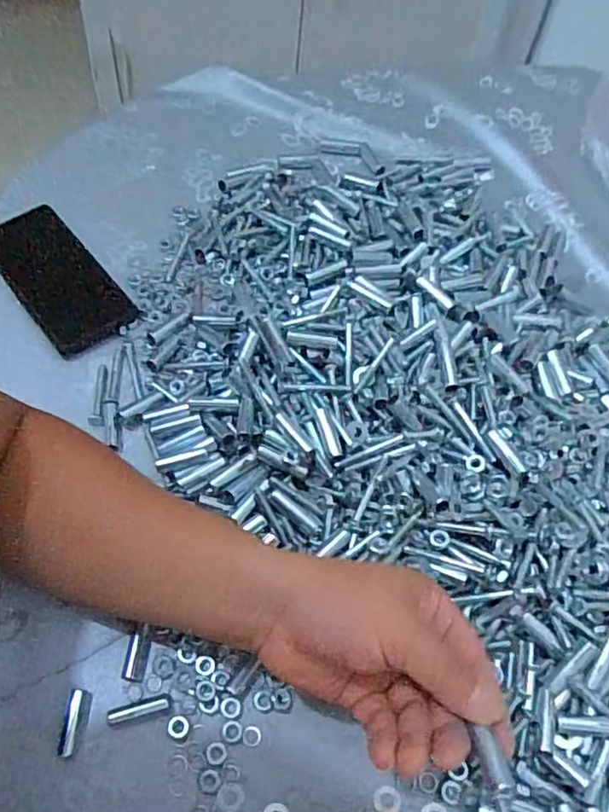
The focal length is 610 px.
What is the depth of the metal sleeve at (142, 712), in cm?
38.1
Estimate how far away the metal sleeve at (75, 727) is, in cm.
37.8
